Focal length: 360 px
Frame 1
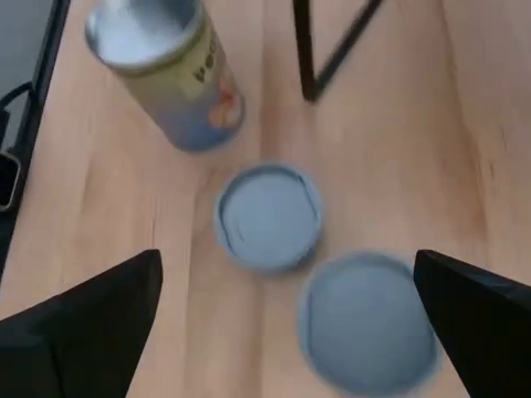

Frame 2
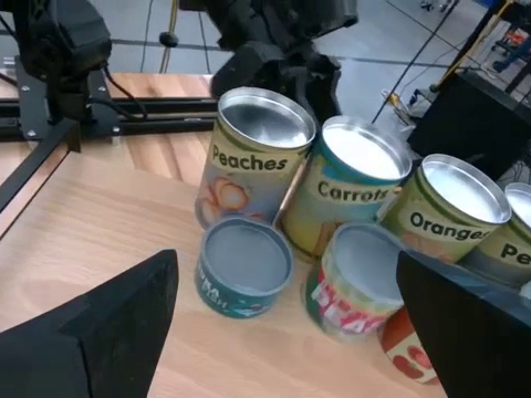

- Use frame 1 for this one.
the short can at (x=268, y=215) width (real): 6 cm
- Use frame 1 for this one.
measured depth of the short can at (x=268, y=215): 21 cm
